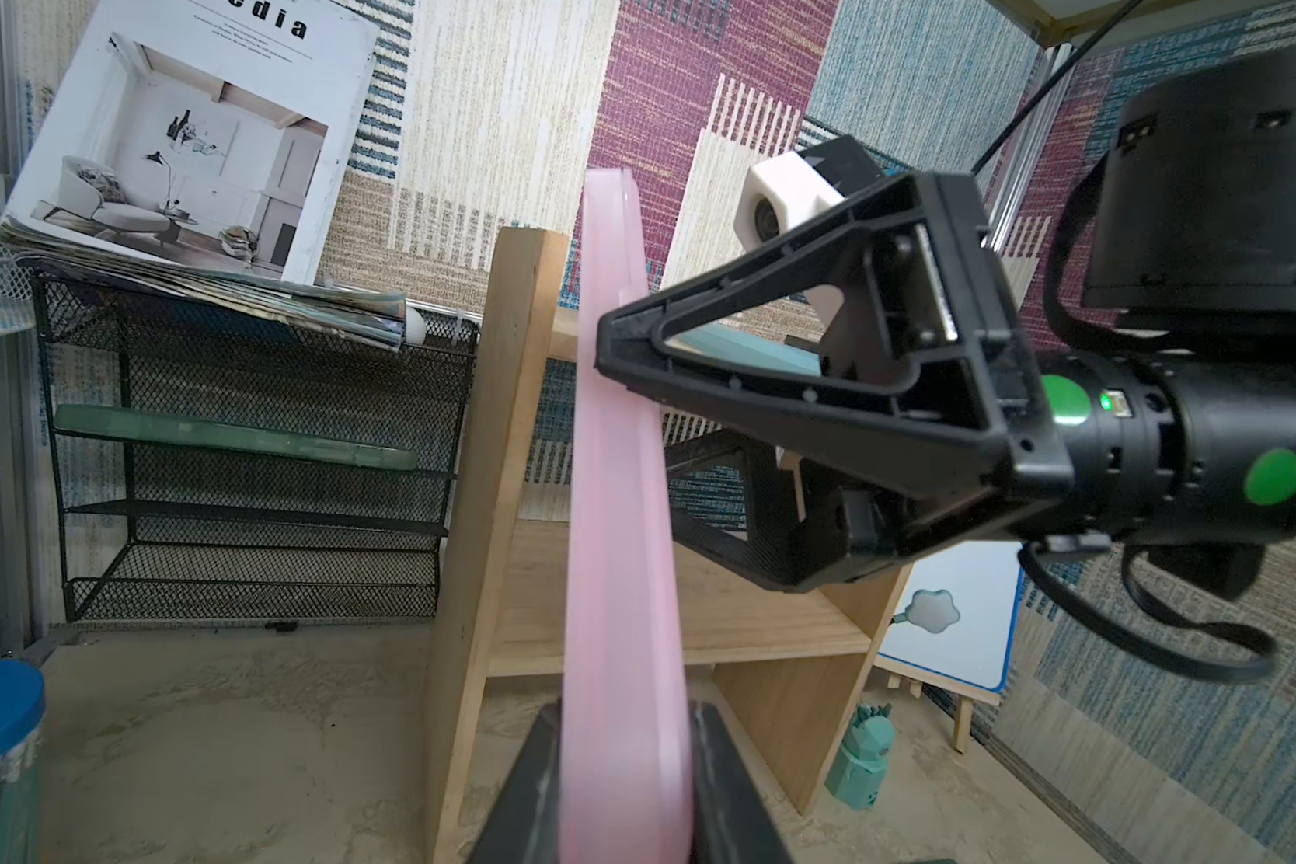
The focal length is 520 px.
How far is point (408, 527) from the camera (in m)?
0.656
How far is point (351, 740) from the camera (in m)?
0.520
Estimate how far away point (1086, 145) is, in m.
0.767
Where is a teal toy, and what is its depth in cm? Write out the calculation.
Position in the image: (861, 762)
Edges: (846, 804), (881, 707)
Size in pixels = sqrt((881 - 846)**2 + (804 - 707)**2) = 103 px
Real size ~ 11.1 cm
Distance = focal length * real size / size in pixels = 520 * 11.1 / 103 = 56.0 cm
